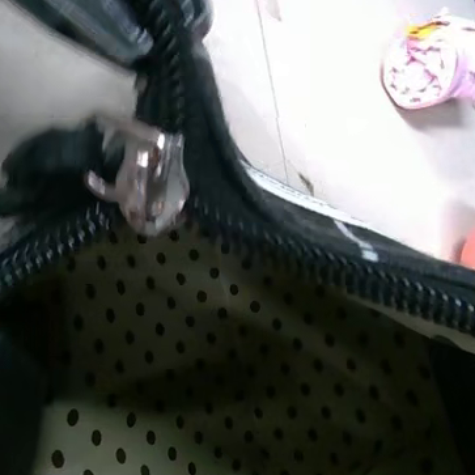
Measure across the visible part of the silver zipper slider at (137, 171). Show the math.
Physical size ≈ 1.1 cm
Edge pixels: (128, 221), (147, 126)
Apparent size = √((147 − 128)² + (221 − 126)²) = 97 px
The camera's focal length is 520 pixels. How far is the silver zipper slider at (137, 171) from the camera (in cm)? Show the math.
Depth = focal length × physical size ÷ apparent size = 520 × 1.1 ÷ 97 = 5.9 cm
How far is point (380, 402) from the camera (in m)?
0.088
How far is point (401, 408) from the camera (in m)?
0.085
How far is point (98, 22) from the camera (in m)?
0.064
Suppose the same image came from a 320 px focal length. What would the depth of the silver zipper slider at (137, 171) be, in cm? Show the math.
Depth = focal length × physical size ÷ apparent size = 320 × 1.1 ÷ 97 = 3.6 cm
